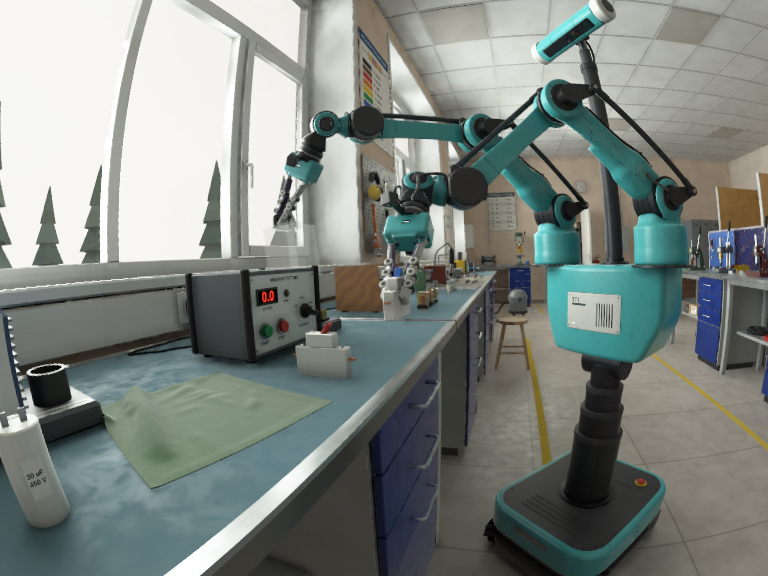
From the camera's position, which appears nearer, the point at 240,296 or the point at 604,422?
the point at 240,296

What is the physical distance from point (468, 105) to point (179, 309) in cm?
497.0

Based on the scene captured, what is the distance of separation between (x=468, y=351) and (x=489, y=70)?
3535 mm

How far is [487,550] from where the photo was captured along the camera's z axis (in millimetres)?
1004

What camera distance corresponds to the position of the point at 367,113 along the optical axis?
0.793m

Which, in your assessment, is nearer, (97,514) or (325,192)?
(97,514)

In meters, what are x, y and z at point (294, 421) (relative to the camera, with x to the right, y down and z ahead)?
(-0.095, 0.142, 0.355)

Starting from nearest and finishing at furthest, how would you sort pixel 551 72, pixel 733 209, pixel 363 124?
pixel 363 124
pixel 551 72
pixel 733 209

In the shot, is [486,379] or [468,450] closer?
[468,450]

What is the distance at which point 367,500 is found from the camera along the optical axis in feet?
1.690

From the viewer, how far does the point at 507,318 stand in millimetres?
3261

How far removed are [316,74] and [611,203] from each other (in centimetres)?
200.7

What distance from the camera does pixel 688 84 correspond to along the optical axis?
2888 mm

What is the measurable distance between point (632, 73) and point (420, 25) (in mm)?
2689

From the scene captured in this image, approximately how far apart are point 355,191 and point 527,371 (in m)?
2.187

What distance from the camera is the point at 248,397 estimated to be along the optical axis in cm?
42.3

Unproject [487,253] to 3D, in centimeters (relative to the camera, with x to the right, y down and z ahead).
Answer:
(229.7, -76.6, 769.8)

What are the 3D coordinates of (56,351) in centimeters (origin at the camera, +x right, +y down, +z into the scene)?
(-65.5, 12.7, 49.6)

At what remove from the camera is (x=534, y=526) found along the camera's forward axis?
0.835 meters

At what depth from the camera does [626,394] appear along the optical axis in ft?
7.079

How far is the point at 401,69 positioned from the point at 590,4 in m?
2.982

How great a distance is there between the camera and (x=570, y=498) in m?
0.914

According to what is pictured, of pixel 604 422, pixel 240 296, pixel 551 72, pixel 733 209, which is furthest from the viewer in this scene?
pixel 733 209
